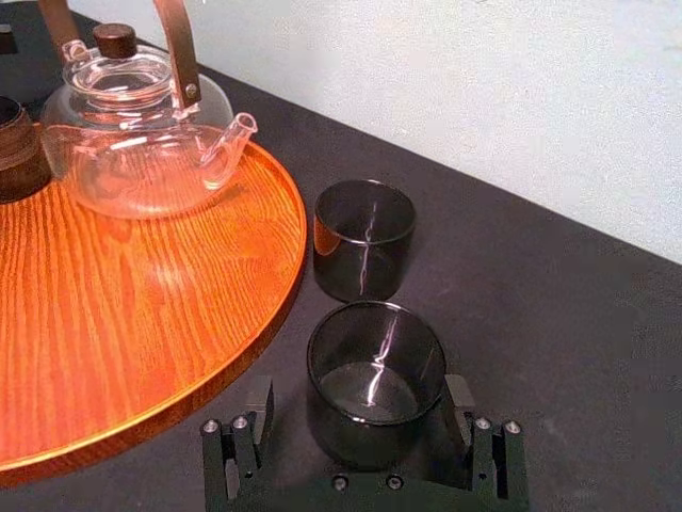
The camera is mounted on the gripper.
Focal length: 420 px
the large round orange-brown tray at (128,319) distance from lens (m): 0.26
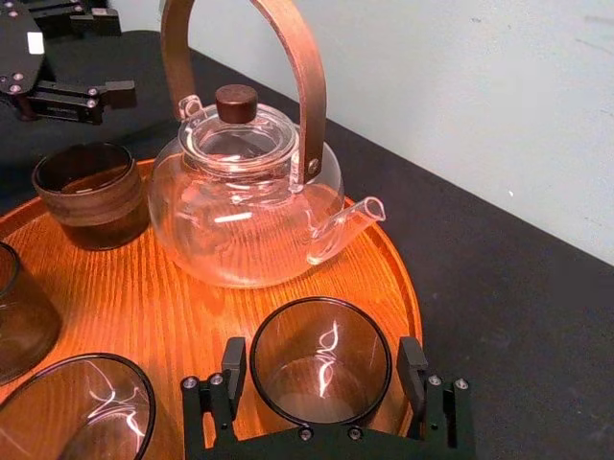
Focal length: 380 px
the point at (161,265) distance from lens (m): 0.29
